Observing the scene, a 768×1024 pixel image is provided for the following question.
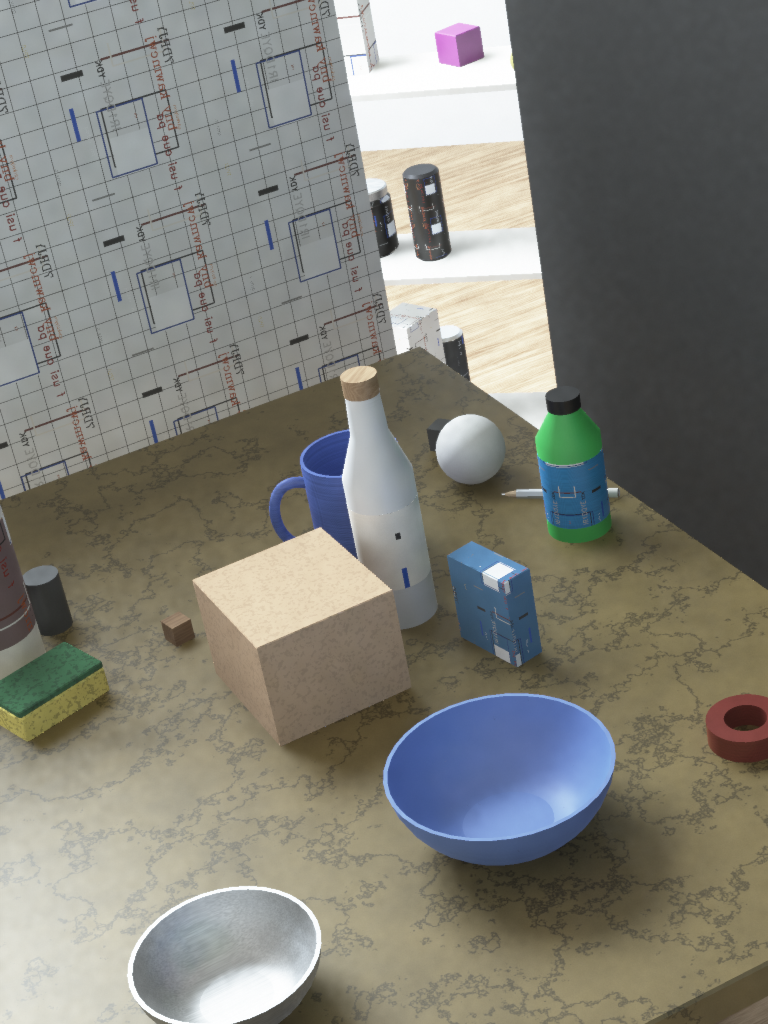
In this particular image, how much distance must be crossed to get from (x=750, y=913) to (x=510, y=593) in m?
0.35

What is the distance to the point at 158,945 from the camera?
50.54 inches

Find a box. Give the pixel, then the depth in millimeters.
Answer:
(303,634), 1476 millimeters

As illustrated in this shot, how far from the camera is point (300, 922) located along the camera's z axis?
128.0 centimetres

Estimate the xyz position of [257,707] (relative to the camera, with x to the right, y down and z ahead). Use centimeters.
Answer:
(-10.2, 15.8, 152.8)

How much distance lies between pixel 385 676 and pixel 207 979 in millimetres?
329

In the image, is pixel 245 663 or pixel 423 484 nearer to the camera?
pixel 245 663

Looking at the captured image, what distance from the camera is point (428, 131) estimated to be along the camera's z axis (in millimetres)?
4858

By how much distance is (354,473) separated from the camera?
1.56 meters

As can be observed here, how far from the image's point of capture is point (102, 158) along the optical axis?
1.97 metres

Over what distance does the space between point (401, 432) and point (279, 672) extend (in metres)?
0.51

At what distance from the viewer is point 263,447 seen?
1.96m

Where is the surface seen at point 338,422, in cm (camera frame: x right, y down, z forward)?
(-4.8, -9.4, 198.1)

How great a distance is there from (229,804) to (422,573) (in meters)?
0.28

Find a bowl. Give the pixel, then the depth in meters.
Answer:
(227, 959), 1.298 meters

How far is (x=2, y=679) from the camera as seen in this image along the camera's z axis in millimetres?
1603

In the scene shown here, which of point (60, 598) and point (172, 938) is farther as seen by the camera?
point (60, 598)

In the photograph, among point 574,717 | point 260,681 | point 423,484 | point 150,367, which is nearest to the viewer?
point 574,717

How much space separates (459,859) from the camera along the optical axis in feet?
4.33
